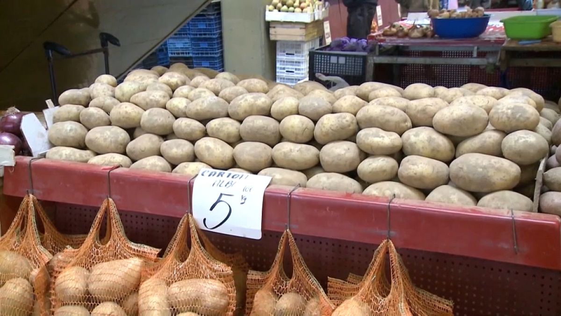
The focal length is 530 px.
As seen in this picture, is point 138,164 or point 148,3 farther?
point 148,3

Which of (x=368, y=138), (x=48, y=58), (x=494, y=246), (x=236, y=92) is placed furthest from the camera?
(x=48, y=58)

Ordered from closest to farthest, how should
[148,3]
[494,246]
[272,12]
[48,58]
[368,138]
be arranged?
[494,246], [368,138], [48,58], [148,3], [272,12]

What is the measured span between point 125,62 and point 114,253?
4.02 meters

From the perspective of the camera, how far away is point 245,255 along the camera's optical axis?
213cm

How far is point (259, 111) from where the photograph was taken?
217 cm

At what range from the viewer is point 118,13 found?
16.3 ft

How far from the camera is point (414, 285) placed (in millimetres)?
1839

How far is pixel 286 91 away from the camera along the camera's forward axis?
2350 millimetres

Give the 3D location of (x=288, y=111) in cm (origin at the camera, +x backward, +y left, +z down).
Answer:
(-212, -3, -19)

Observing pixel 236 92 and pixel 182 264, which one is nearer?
pixel 182 264

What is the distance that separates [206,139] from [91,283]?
2.25 ft

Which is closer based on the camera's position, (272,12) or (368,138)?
(368,138)

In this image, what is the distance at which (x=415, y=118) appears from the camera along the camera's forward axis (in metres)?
1.99

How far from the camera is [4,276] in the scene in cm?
204

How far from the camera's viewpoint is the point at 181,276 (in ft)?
6.30

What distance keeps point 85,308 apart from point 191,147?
0.72 m

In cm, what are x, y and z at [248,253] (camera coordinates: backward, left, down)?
(-213, 13, 38)

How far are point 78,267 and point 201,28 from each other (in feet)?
18.5

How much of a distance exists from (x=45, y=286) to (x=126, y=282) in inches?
16.1

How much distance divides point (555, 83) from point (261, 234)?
3.48 metres

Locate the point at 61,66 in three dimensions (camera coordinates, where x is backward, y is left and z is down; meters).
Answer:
(-4.90, 2.03, -0.84)

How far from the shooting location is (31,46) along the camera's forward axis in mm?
4340
